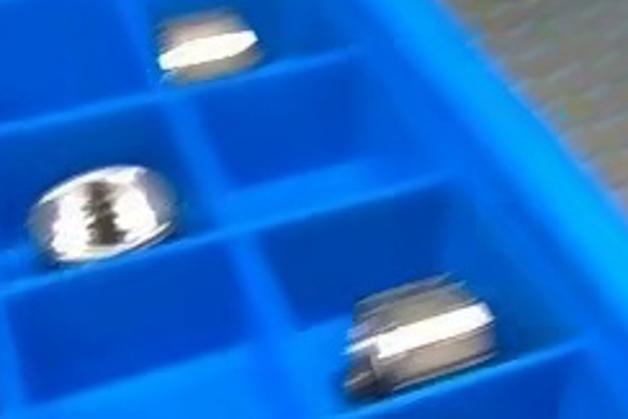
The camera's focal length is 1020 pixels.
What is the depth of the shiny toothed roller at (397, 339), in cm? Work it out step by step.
Real size ≈ 3.1 cm
Edge pixels: (347, 356), (489, 309)
Size in the image = √((489 − 347)² + (356 − 309)²) = 150 px
Depth = focal length × real size ÷ size in the image = 1020 × 3.1 ÷ 150 = 21.1 cm
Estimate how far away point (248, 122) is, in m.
0.25
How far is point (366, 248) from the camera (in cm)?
22.6
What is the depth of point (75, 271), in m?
0.20
